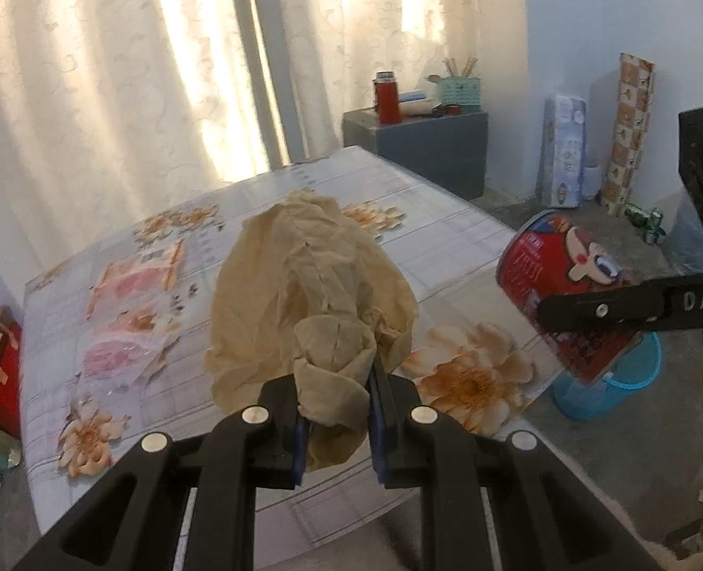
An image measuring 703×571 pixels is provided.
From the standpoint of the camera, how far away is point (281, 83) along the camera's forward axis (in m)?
0.911

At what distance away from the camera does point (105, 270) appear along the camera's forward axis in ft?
1.324

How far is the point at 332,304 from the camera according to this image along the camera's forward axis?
10.6cm

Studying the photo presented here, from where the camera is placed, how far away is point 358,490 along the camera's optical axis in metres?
0.179

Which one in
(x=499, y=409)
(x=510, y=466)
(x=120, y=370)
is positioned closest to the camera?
(x=510, y=466)

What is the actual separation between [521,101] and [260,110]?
1016 millimetres

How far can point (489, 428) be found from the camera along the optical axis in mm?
198

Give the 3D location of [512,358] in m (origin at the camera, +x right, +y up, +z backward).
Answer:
(0.131, -0.059, -0.238)

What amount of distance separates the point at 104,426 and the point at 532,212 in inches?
58.36

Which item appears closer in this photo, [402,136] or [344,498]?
[344,498]

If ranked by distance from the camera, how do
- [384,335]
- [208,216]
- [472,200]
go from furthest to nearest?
[472,200] > [208,216] > [384,335]

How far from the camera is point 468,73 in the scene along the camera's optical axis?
102.8cm

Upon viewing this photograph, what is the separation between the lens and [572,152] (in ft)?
3.511

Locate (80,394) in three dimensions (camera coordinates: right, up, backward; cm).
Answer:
(-27.3, -11.6, -23.6)

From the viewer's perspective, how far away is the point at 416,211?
16.45 inches

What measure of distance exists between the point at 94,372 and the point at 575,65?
1.808m

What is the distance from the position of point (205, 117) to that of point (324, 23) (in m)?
0.526

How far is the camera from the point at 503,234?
1.199ft

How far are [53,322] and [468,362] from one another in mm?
526

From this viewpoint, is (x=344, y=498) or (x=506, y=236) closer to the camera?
(x=344, y=498)

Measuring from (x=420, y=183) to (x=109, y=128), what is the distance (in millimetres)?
982

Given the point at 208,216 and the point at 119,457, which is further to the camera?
the point at 208,216

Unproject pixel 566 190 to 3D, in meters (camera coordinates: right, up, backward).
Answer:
(0.943, 0.404, -1.163)
